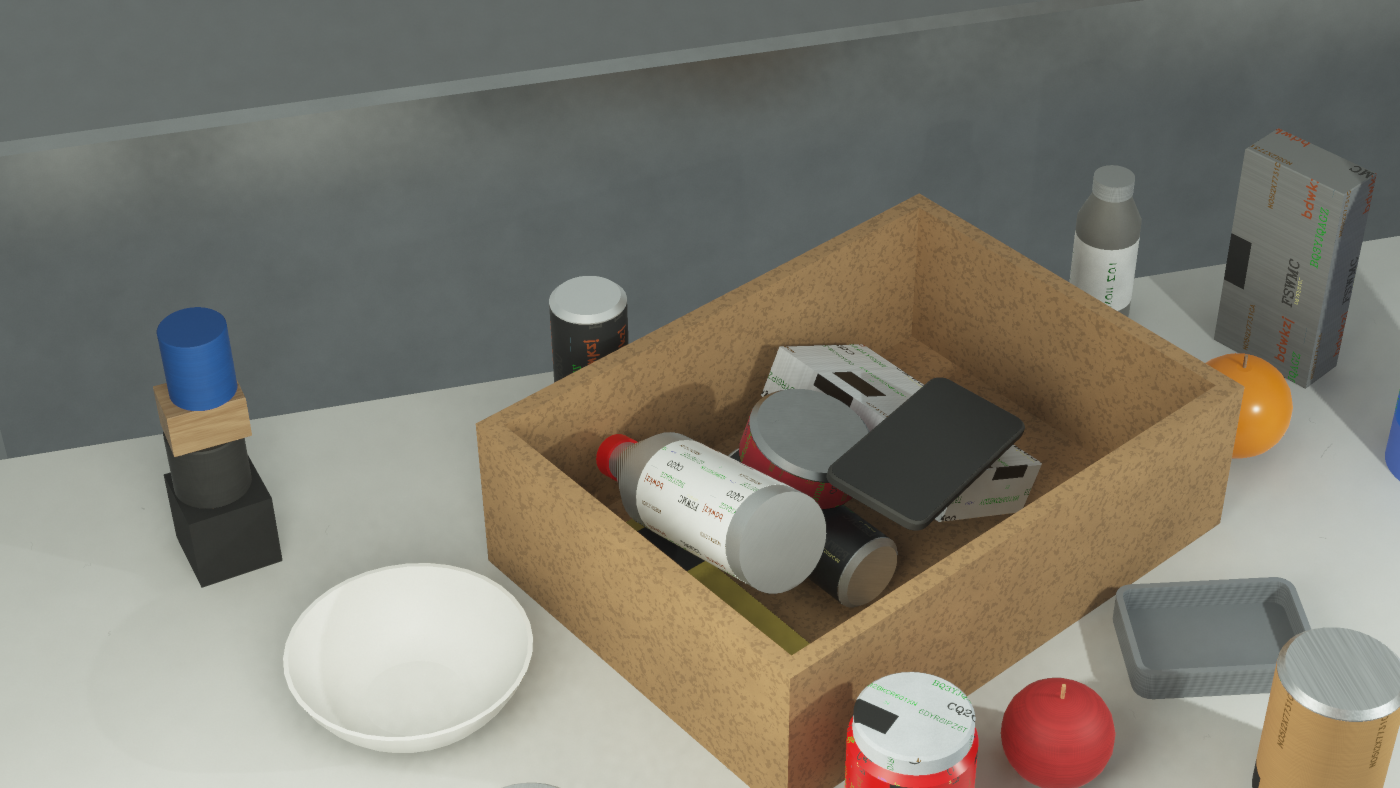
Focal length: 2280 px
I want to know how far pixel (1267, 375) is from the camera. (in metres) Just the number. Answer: 1.58
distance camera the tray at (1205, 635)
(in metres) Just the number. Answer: 1.47
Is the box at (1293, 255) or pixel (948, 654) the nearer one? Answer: pixel (948, 654)
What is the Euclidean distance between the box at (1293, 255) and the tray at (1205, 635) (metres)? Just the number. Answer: 0.31
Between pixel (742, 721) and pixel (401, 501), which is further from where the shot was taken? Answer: pixel (401, 501)
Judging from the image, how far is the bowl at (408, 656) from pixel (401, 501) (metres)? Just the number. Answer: 0.16
